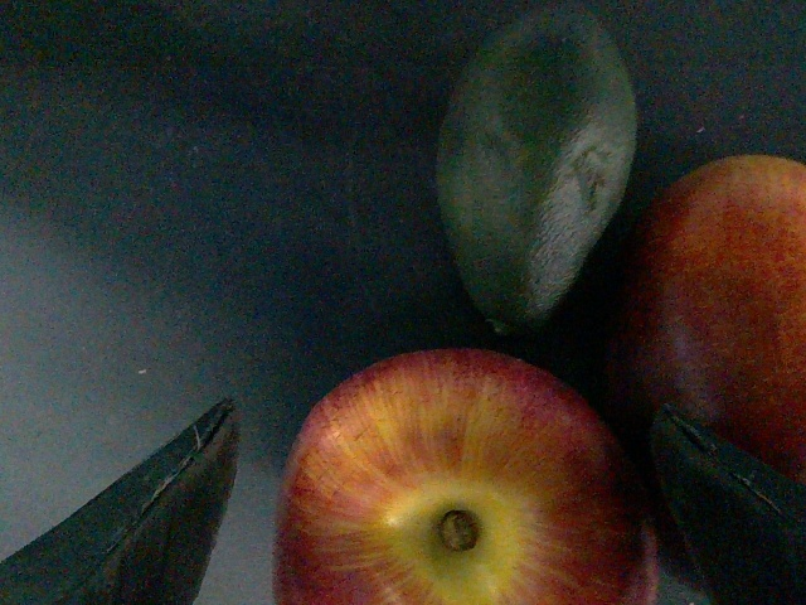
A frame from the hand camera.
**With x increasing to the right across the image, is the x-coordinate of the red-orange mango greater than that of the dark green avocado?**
Yes.

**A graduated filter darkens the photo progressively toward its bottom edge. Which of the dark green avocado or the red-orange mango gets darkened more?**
The red-orange mango.

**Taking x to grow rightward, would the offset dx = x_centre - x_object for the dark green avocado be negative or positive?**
Negative.

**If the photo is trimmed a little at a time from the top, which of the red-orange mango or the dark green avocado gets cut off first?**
The dark green avocado.

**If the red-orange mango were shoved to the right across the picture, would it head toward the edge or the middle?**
The edge.

